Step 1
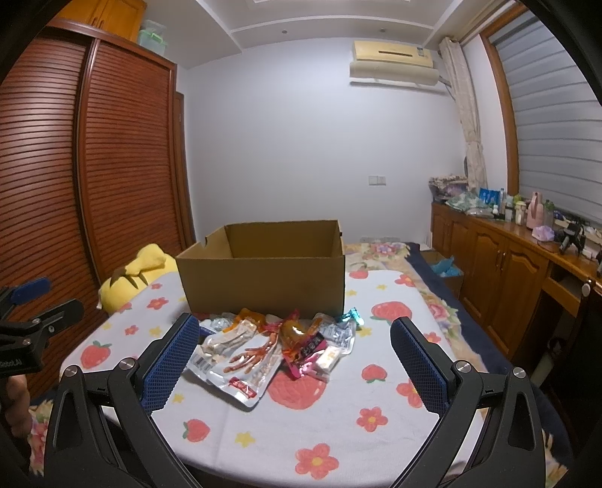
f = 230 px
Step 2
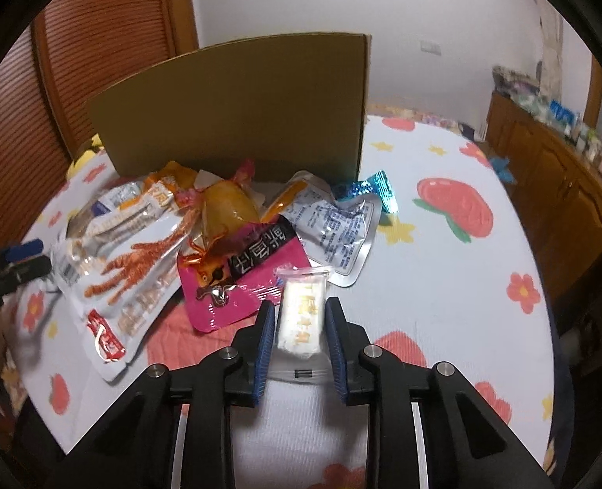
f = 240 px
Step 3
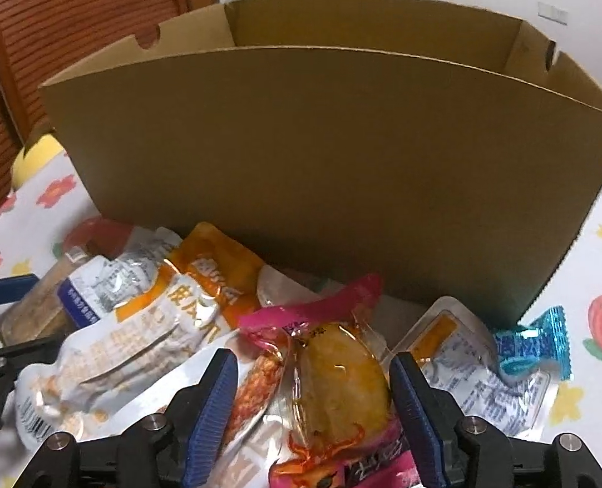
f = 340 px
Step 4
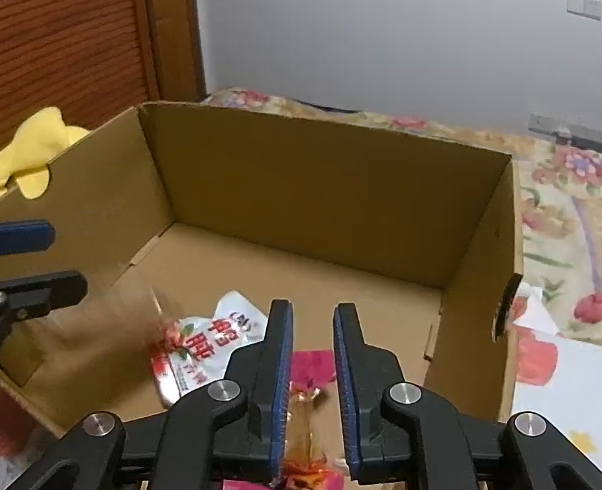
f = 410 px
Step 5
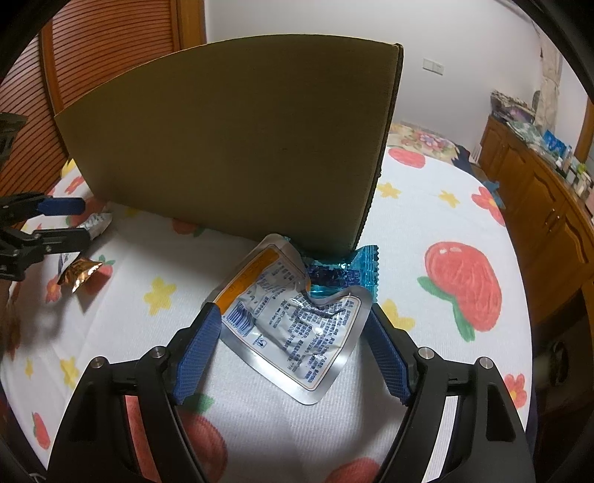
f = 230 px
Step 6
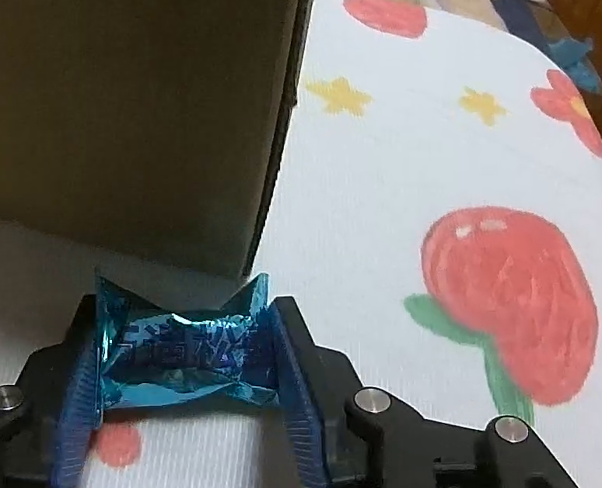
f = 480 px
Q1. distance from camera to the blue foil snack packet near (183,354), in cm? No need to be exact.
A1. 11

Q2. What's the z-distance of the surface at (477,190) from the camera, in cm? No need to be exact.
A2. 17

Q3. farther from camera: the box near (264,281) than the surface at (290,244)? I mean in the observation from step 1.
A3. no

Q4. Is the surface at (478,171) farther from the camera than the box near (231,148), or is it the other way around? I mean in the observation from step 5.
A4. surface at (478,171)

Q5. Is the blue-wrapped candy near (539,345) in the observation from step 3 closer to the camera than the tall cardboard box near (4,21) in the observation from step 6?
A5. no

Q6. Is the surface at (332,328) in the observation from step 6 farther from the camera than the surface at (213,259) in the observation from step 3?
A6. no

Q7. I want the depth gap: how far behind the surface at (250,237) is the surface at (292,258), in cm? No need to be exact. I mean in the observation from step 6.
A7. 3

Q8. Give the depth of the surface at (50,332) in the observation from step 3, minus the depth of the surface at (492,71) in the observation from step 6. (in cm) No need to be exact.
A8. -7

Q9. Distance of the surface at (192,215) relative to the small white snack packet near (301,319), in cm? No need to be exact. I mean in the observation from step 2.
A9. 11

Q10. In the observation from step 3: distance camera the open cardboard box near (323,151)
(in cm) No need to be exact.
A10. 12

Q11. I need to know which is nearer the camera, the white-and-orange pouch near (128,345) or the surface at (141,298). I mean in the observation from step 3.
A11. white-and-orange pouch near (128,345)

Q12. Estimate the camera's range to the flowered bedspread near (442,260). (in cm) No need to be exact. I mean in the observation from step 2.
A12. 14

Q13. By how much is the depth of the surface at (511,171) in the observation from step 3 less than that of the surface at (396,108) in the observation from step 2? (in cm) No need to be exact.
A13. 97

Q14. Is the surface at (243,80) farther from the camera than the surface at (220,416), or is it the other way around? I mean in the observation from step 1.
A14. surface at (243,80)

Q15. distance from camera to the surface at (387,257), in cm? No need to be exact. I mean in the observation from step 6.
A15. 15

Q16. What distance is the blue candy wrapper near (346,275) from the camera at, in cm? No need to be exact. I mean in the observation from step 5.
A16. 12

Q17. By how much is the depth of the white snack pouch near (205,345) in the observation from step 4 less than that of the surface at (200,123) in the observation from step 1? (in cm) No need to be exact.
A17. 178

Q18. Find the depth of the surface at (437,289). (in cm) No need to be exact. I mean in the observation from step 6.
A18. 15

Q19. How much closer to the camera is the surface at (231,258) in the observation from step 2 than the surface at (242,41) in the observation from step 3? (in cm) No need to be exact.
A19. 19

